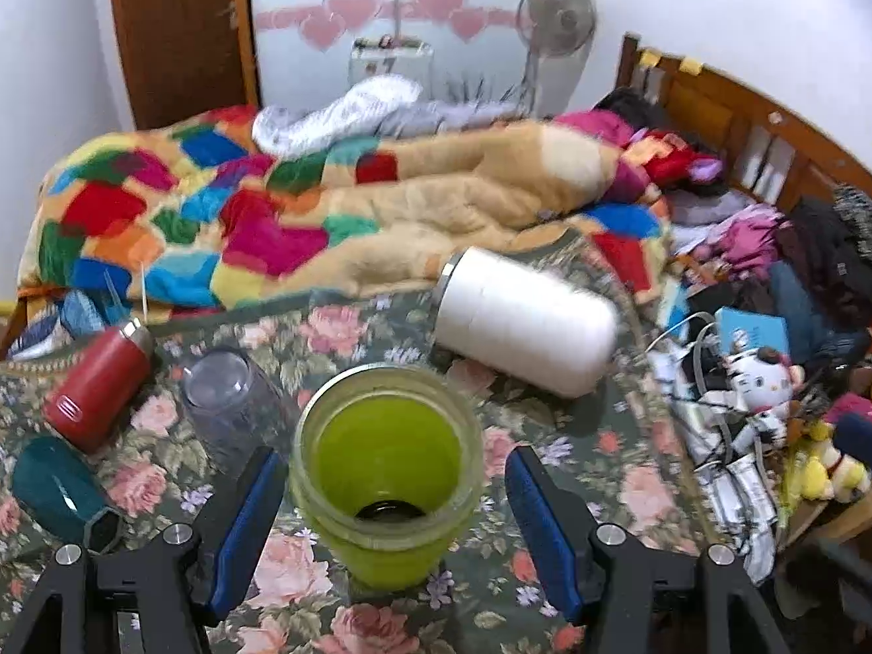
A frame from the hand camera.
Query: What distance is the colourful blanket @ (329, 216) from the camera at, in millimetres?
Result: 636 millimetres
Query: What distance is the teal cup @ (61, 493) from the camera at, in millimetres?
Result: 200 millimetres
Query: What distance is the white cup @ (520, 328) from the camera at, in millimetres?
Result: 279 millimetres
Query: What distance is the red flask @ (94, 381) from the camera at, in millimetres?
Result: 270 millimetres
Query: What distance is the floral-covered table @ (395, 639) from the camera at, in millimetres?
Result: 208 millimetres
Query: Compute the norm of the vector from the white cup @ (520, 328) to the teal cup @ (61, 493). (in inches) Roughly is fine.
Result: 14 inches
